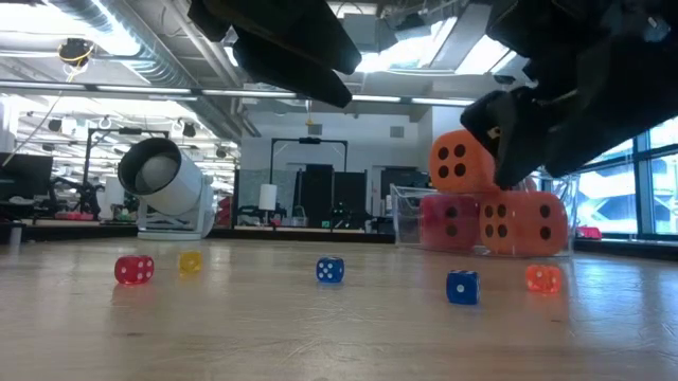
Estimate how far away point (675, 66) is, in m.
0.18
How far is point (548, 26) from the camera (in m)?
0.23
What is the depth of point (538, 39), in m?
0.24
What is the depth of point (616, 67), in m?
0.19
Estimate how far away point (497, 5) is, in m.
0.24
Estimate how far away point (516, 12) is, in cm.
22.7
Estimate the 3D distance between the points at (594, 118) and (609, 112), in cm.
1.3
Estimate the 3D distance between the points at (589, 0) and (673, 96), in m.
0.08
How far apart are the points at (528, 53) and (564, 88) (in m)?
0.04
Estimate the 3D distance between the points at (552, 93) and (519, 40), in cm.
4.7
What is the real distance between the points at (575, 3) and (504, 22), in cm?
4.0
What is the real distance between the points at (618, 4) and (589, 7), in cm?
2.9
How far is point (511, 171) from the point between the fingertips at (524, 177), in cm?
2.2
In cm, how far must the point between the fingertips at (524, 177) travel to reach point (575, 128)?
3.7
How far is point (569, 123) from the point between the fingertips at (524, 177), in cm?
3.7
